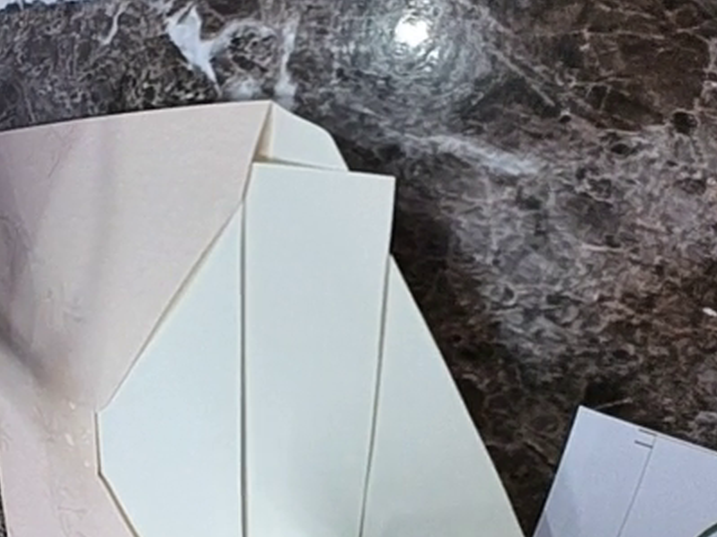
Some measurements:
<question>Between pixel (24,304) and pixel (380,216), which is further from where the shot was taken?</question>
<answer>pixel (24,304)</answer>
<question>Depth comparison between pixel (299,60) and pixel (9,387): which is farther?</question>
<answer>pixel (9,387)</answer>
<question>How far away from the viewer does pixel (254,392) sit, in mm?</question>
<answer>119</answer>
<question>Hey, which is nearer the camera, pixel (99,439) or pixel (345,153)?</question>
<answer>pixel (345,153)</answer>
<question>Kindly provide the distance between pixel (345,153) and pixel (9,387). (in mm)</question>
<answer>130</answer>
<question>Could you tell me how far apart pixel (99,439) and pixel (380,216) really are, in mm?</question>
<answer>96</answer>
